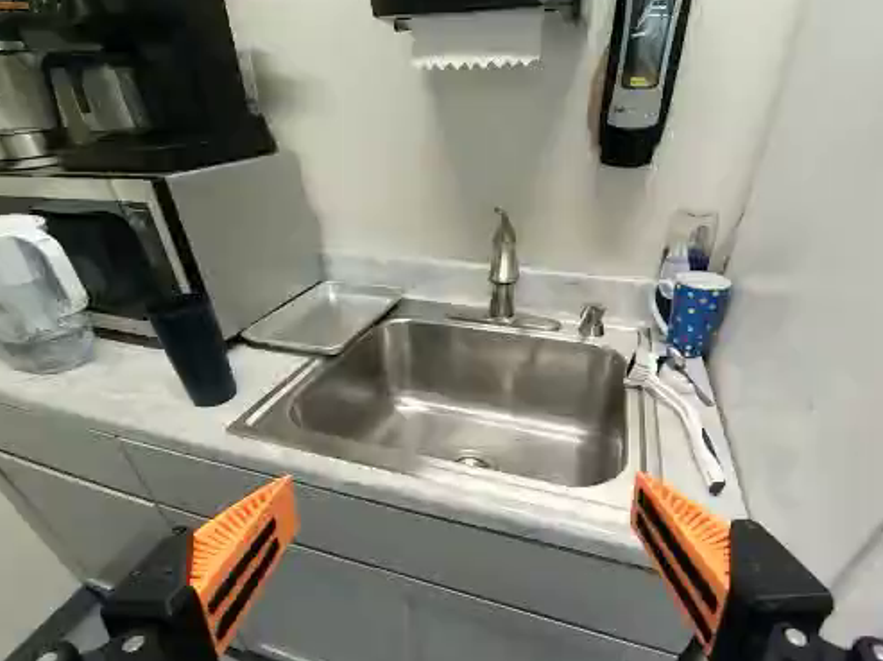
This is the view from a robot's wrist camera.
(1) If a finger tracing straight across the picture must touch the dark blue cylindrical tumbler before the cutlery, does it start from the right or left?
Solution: left
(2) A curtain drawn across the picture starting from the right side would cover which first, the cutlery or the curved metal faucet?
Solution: the cutlery
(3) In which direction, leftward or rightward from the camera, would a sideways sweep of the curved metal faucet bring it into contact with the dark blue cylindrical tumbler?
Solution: leftward
